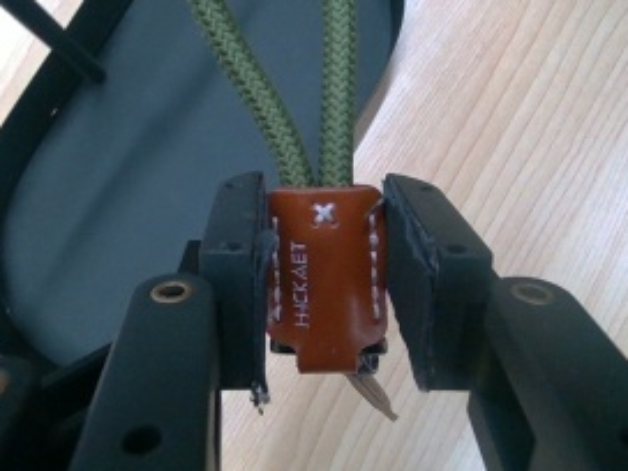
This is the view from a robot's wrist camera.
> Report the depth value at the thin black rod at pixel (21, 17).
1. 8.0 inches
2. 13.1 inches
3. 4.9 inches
1. 8.0 inches
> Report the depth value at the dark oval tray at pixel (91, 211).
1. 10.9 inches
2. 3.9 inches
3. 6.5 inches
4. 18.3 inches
1. 10.9 inches
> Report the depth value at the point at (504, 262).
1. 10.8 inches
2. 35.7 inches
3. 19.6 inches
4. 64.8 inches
1. 10.8 inches
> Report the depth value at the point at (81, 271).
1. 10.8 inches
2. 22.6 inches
1. 10.8 inches
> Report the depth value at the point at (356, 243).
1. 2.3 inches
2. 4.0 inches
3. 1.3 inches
2. 4.0 inches
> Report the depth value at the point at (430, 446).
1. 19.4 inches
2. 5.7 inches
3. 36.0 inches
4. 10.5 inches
4. 10.5 inches
